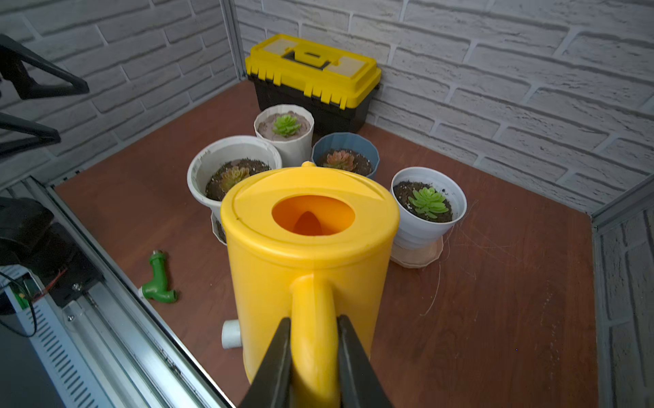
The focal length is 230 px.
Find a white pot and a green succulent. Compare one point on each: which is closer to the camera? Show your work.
White pot: pixel (294, 149), depth: about 51.0 cm
Green succulent: pixel (427, 204), depth: about 41.4 cm
Compare the depths: 41.4 < 51.0
Closer to the camera: green succulent
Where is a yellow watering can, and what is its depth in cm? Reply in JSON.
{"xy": [298, 258], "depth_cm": 8.1}
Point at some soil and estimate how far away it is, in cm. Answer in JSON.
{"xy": [403, 190], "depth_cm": 44.9}
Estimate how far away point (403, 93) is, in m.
0.666
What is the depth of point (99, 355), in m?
0.372
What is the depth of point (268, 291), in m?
0.092
